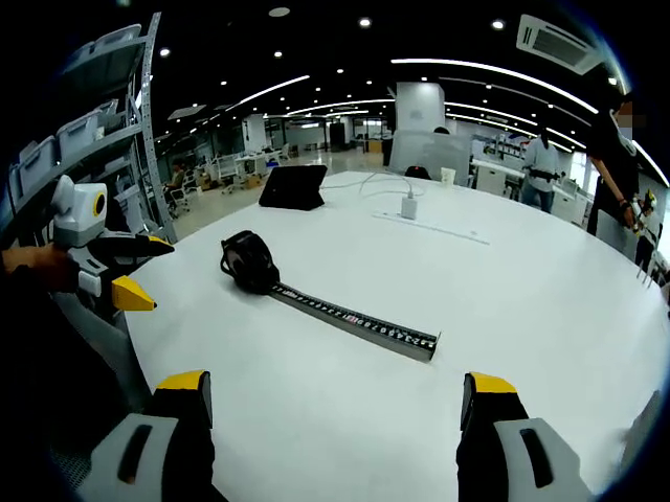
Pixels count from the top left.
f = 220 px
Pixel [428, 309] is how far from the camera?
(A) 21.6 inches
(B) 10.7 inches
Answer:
B
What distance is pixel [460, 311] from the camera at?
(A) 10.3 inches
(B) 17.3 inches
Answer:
A
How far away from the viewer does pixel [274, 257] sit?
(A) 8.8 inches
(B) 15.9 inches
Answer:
B
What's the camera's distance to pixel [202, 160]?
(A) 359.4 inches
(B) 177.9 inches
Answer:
B
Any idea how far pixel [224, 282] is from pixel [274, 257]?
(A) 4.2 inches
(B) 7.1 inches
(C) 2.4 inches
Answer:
A
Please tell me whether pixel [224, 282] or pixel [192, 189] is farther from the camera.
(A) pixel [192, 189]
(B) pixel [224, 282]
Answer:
A
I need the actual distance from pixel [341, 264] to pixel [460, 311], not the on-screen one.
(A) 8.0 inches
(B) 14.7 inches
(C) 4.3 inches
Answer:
A
